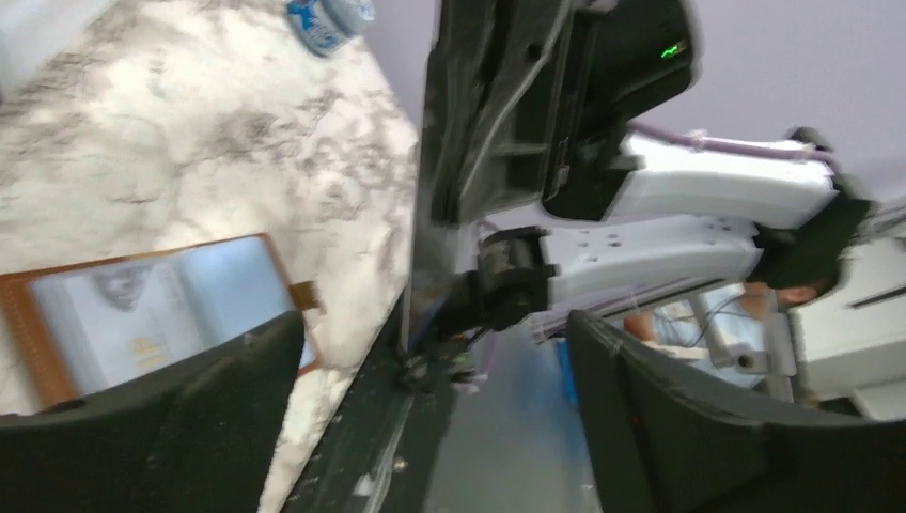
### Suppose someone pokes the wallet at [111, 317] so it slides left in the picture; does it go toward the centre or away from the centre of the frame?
away from the centre

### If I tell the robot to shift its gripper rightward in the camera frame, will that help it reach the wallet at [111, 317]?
no

